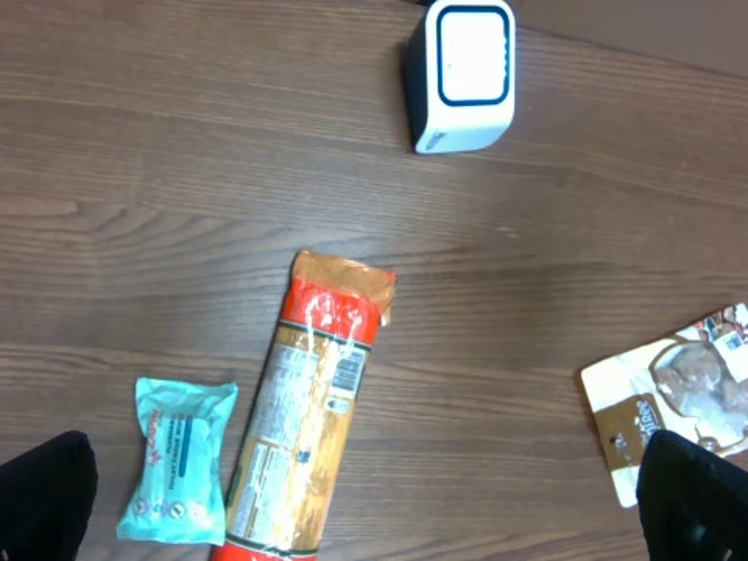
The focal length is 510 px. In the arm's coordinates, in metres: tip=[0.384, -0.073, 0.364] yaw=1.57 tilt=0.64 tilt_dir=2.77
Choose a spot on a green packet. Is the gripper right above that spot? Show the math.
Green packet: at (173, 515)
Spot straight below the gripper: (243, 370)
Error right in the image ≈ -0.052 m
Error up in the image ≈ -0.113 m
Image right, in the arm's axes = (cos(yaw), sin(yaw)) = (cos(1.57), sin(1.57)) = (0.001, 1.000)
Image up, in the arm's axes = (-sin(yaw), cos(yaw)) = (-1.000, 0.001)
Move = error right · image right + error up · image up = -0.052 · (0.001, 1.000) + (-0.113) · (-1.000, 0.001) = (0.113, -0.052) m
Goal = tip + move = (0.384, -0.073) + (0.113, -0.052) = (0.497, -0.125) m
Length of the move = √(0.113² + (-0.052)²) = 0.124 m
Lined up (within 0.02 m)? 0.124 ≥ 0.02, so no
